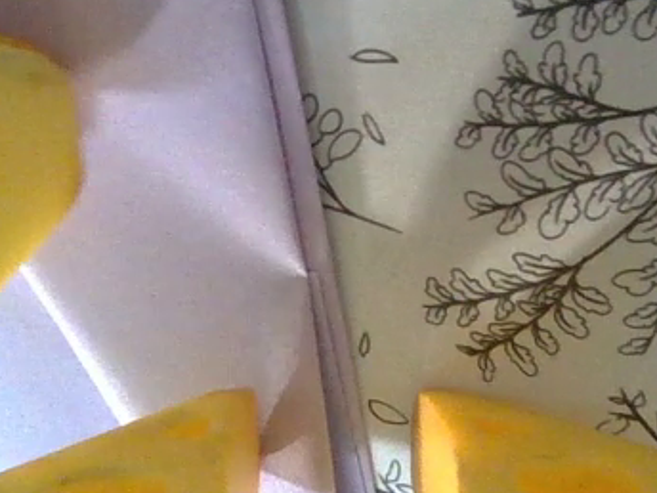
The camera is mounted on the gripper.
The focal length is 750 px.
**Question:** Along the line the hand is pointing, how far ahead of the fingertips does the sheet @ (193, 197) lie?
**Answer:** 12 mm.

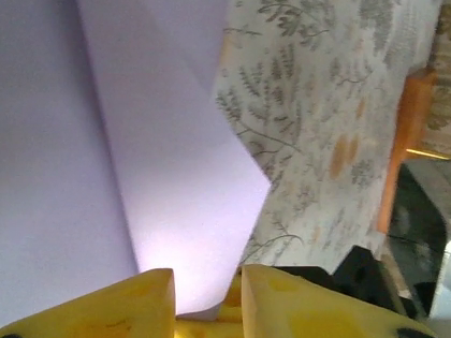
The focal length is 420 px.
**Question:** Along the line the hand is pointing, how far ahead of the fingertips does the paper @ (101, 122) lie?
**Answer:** 49 mm.

